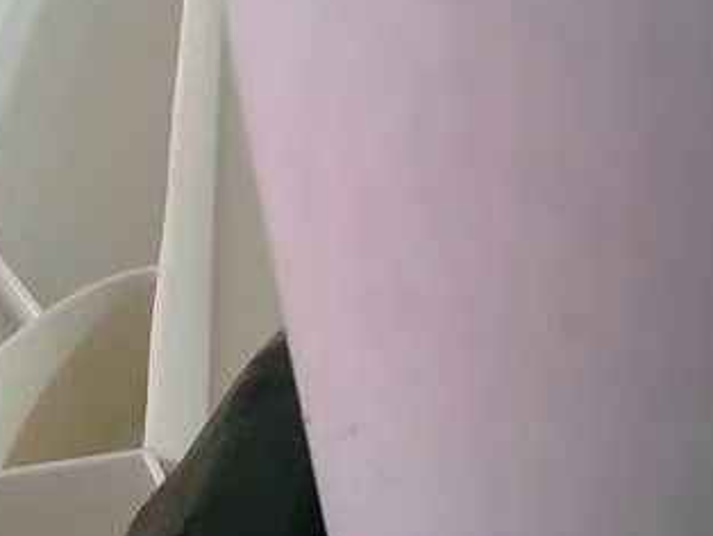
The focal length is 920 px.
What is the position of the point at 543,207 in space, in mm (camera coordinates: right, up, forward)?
(10, 3, 49)

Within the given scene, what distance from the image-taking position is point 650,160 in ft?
0.152

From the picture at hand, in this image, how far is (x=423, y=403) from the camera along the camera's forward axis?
52 mm

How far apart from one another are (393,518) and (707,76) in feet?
0.103

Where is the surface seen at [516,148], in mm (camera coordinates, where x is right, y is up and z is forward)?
(8, 6, 48)

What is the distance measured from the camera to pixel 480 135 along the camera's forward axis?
4.8 centimetres

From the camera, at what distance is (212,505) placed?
0.062 metres

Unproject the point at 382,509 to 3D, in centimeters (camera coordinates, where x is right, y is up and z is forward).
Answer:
(0.2, -1.5, 5.6)

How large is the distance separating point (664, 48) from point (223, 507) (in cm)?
4.0

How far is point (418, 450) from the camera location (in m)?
0.053

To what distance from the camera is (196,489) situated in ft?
0.208

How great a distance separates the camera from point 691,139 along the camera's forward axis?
4.5cm

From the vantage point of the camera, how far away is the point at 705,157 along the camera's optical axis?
4.6cm

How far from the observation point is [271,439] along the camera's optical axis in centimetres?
6.5
